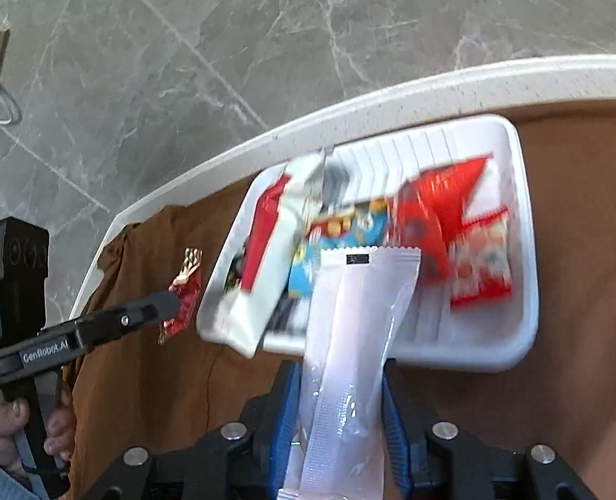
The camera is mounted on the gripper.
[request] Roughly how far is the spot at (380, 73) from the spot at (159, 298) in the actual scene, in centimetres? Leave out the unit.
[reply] 25.4
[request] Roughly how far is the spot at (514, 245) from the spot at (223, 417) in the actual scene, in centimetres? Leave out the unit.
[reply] 25.9
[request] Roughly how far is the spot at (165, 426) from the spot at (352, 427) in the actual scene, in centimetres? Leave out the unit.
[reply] 27.6
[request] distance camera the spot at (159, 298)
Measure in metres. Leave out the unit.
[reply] 0.203
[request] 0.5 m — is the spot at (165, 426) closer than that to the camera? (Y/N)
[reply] Y
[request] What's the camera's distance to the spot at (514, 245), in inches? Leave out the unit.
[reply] 6.6
